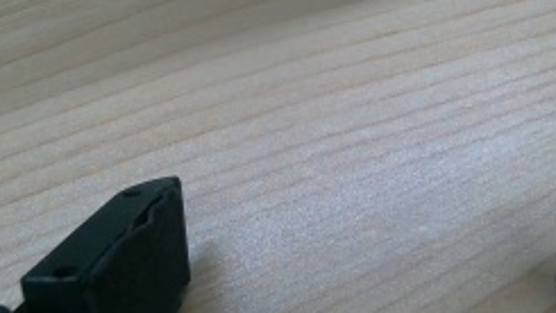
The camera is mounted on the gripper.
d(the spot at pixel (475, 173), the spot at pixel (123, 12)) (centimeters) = 11
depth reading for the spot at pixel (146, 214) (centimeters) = 8
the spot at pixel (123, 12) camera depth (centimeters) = 15
